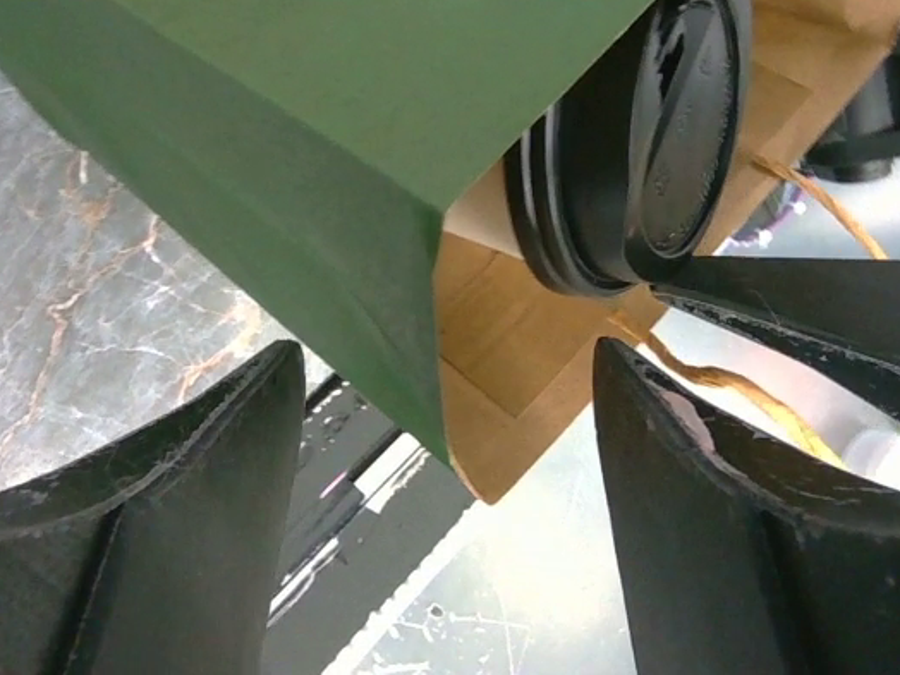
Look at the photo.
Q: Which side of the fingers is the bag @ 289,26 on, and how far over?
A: Left 1.0 in
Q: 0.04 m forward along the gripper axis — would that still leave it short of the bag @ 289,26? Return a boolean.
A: False
